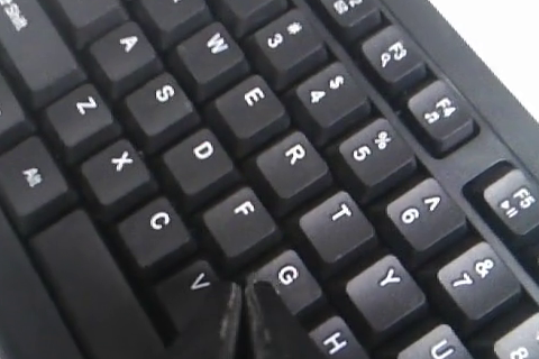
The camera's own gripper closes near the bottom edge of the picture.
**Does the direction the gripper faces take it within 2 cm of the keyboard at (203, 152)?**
No

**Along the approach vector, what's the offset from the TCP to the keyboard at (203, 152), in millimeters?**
34 mm

